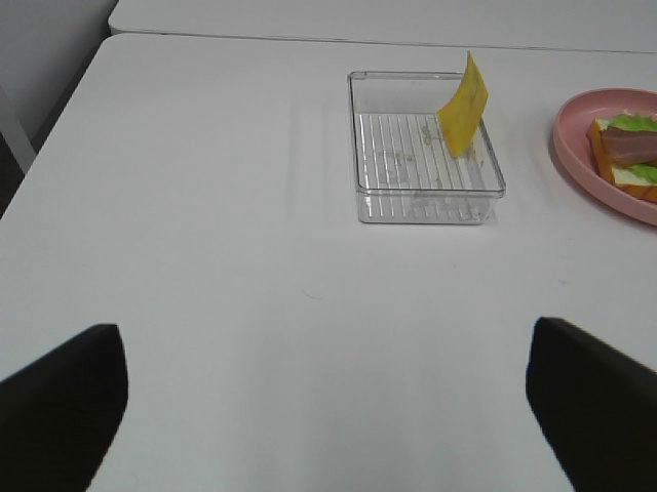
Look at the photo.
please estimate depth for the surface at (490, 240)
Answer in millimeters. About 473 mm
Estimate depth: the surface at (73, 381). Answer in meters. About 0.097 m
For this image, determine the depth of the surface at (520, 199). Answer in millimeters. About 511 mm
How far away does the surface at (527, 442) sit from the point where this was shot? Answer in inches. About 13.8 in
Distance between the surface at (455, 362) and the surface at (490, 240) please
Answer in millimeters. About 135 mm
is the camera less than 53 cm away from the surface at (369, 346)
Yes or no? Yes
